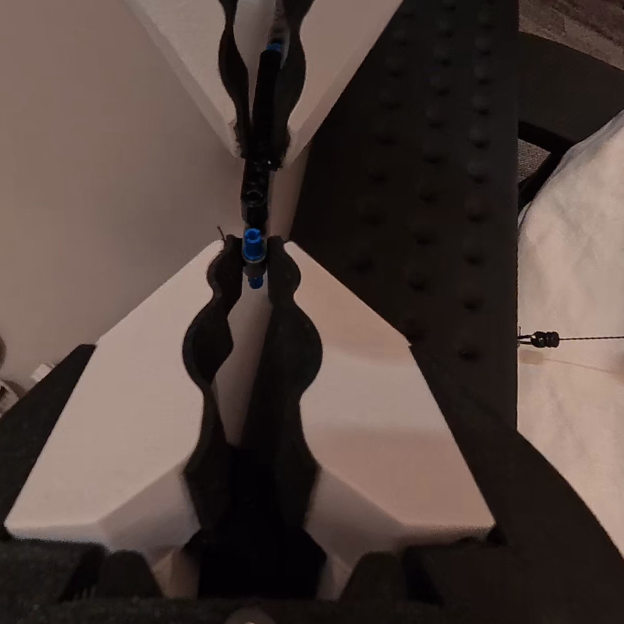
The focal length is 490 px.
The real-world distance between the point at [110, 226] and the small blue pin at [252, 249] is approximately 7 cm.
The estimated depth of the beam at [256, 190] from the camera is 13 cm.
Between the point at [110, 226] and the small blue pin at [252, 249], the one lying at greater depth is the point at [110, 226].
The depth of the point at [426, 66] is 24 cm.
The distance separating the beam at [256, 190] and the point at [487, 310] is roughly 11 cm.
